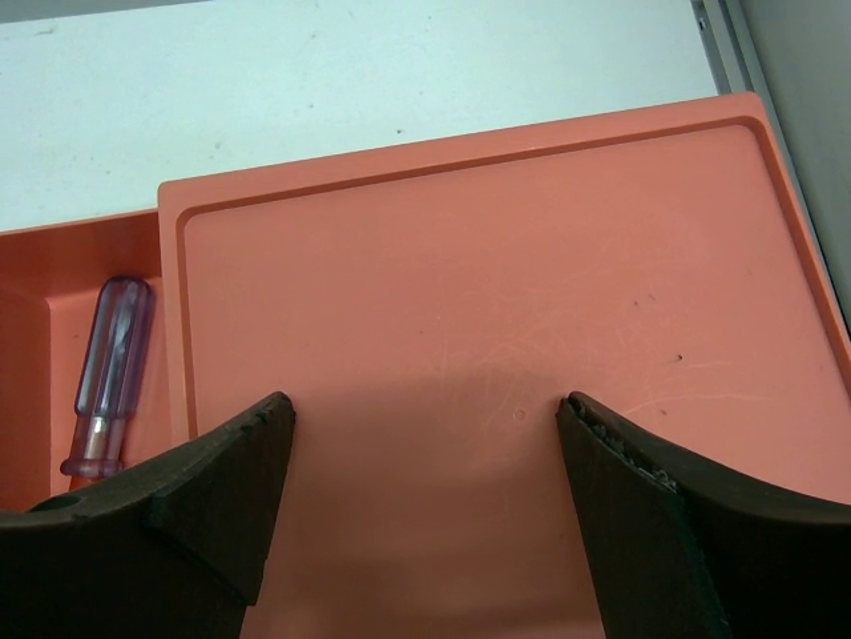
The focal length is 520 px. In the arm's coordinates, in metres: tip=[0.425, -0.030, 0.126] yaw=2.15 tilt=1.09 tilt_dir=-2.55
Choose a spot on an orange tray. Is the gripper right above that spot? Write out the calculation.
Orange tray: pixel (430, 289)
Where the gripper would land: (425, 405)
Gap right in the image ≈ 0.001 m
Gap up in the image ≈ 0.035 m
Image right, in the arm's axes = (cos(yaw), sin(yaw)) = (cos(2.15), sin(2.15)) = (-0.547, 0.837)
Image up, in the arm's axes = (-sin(yaw), cos(yaw)) = (-0.837, -0.547)
Move = gap right · image right + gap up · image up = 0.001 · (-0.547, 0.837) + 0.035 · (-0.837, -0.547) = (-0.030, -0.018) m
Target = tip + move = (0.425, -0.030) + (-0.030, -0.018) = (0.395, -0.048) m
Distance to move = √((-0.030)² + (-0.018)²) = 0.035 m
Lined up (within 0.02 m)? 0.035 ≥ 0.02, so no
